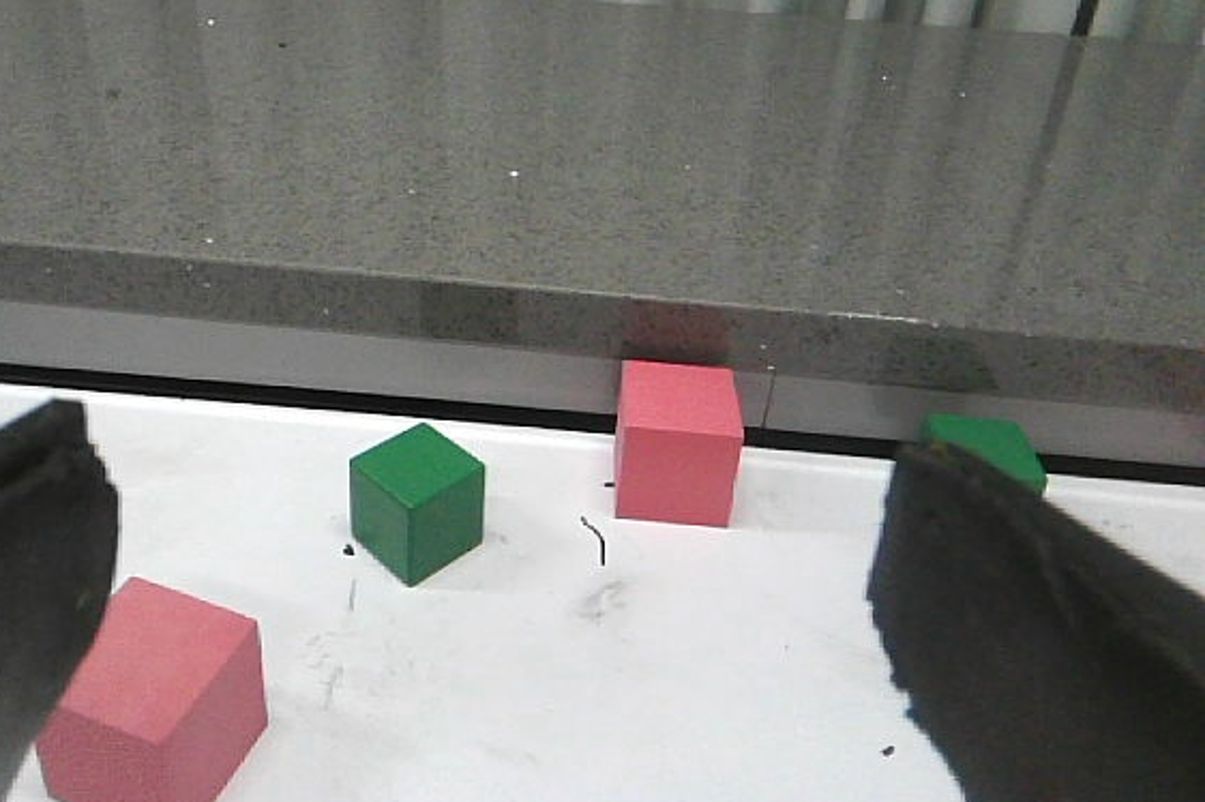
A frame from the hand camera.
Query: Can you tell whether the green cube located at (417, 489) is broader than 10 centimetres? Write 1 for yes and 0 for no.
Result: 0
Query: Wider than 10 centimetres? I mean the pink cube located at (678, 432). Write 1 for yes and 0 for no.
Result: 0
Query: How far does the camera sit from the green cube located at (417, 489)?
Result: about 49.0 centimetres
